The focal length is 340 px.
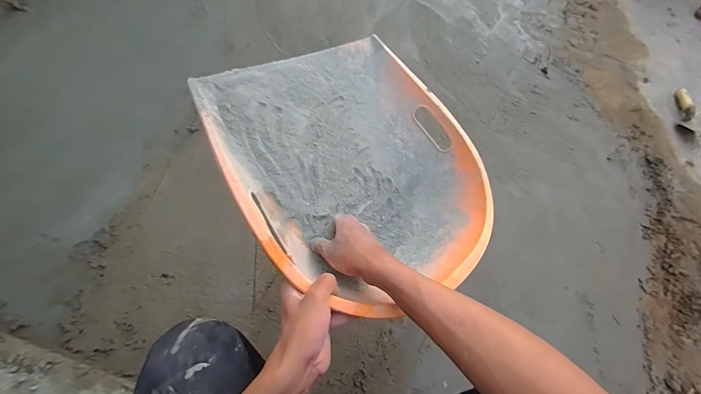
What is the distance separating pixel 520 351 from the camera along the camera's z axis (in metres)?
0.290

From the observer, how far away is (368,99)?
0.617 metres

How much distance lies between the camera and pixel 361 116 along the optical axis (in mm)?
606

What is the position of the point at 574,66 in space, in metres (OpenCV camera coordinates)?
(0.843, -0.490, 1.275)

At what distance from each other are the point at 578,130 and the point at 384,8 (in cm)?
86.4

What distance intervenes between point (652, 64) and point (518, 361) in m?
1.551

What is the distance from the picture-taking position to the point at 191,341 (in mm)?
367

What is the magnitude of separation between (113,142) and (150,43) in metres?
0.383

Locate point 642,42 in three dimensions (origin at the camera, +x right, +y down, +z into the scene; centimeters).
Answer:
(117.5, -62.1, 136.5)

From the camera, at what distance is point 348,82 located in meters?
0.594

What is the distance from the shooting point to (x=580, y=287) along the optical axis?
0.883 metres

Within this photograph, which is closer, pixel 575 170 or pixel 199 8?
pixel 575 170

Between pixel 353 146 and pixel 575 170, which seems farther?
pixel 575 170

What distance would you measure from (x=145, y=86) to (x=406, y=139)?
3.300ft

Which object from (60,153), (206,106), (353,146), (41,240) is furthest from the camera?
(60,153)

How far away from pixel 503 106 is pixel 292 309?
1087mm

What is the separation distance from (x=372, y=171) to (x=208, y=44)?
3.186ft

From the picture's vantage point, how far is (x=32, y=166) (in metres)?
0.980

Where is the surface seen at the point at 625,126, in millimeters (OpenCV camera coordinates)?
(928, -236, 1143)

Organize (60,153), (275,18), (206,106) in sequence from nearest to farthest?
(206,106) → (60,153) → (275,18)

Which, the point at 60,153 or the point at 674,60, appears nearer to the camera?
the point at 60,153

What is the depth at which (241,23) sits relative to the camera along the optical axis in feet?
4.137

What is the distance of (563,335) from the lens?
2.720ft
